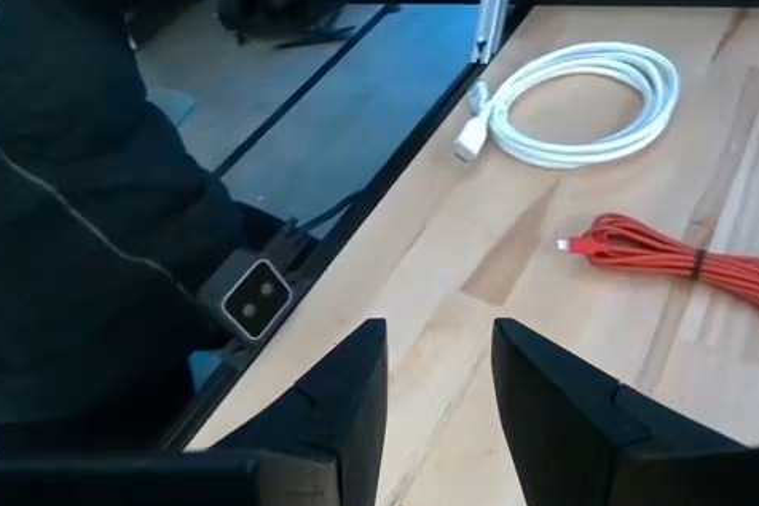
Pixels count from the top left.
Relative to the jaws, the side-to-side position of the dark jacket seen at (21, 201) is 28.6cm to the left.
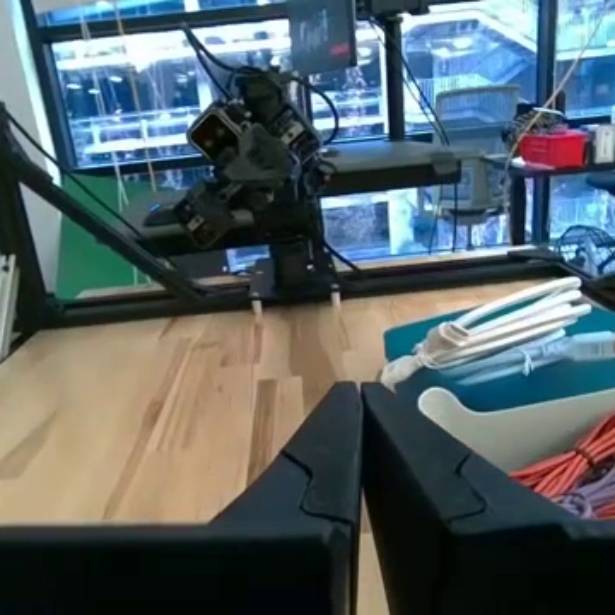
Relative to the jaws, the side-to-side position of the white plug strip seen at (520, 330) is 12.7cm to the right.
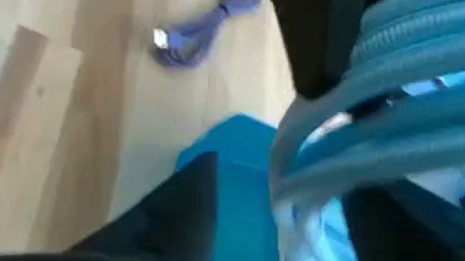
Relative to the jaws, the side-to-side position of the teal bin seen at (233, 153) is 2.1cm to the left.
